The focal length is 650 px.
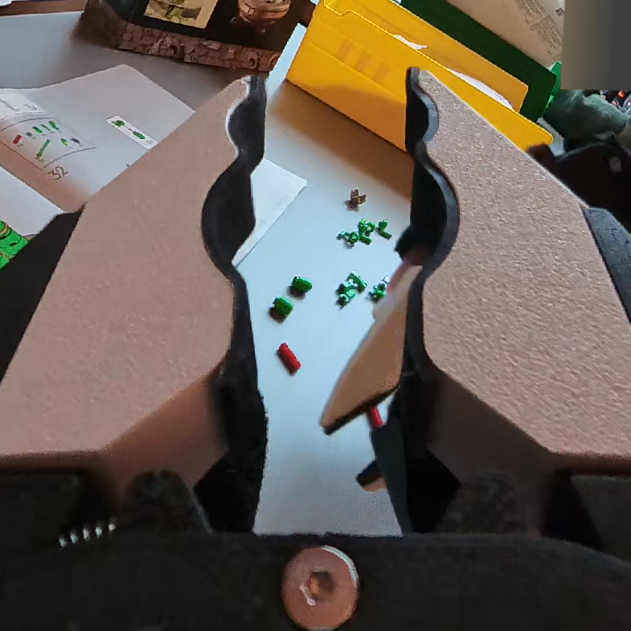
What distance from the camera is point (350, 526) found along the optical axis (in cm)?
30.5

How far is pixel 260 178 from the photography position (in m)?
0.47

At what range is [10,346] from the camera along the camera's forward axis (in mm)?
79

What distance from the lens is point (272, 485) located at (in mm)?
298

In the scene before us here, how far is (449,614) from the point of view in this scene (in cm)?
5.6

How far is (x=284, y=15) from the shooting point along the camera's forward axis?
0.58 m

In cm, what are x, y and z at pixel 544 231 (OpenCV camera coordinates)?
(3.2, -1.2, 8.9)

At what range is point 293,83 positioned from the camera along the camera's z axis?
0.65 m

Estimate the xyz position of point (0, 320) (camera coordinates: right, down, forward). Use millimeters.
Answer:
(-38, -1, 82)

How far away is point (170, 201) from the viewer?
0.314 feet

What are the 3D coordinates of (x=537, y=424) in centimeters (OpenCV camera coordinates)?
(2.2, 1.0, 7.0)

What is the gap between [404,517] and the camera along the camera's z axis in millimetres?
252
